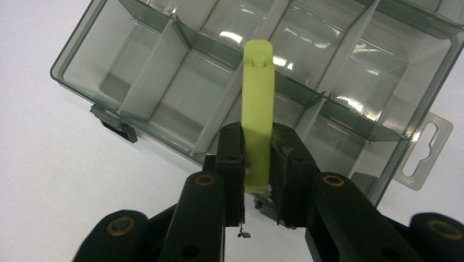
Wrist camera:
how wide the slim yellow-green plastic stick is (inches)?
0.4 in

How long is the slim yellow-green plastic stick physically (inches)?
2.2 in

